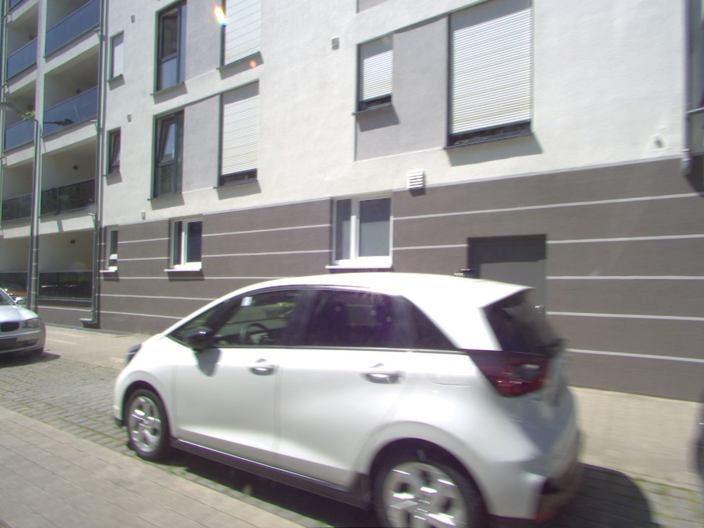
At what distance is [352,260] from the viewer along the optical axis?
8.40 meters

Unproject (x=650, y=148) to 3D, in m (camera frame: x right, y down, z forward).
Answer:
(3.99, -1.48, 5.74)

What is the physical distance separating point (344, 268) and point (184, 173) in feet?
18.6

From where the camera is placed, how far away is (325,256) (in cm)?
861

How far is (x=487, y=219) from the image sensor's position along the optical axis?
270 inches

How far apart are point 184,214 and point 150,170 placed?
210 cm

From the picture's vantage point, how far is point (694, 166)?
17.7 ft

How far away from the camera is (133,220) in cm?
1254

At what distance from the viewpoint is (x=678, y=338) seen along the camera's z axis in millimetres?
5418

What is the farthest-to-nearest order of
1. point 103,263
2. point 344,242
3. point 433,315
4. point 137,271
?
point 103,263 → point 137,271 → point 344,242 → point 433,315

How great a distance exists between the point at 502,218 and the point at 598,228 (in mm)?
1337

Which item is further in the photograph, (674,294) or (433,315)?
(674,294)

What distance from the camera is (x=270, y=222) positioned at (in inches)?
375

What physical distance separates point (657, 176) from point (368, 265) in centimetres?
465

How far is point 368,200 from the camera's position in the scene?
8.32m

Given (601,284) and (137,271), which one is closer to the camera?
(601,284)

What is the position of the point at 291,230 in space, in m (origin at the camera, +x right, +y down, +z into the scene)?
(-1.27, -0.67, 9.16)

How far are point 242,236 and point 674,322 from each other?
816 centimetres

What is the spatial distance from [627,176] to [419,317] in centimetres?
494

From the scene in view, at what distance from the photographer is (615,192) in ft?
19.3

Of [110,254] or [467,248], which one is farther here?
[110,254]

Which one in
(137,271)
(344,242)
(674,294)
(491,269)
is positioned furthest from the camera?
(137,271)

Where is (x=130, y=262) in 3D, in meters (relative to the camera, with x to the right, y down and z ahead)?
(-6.38, -0.05, 12.57)
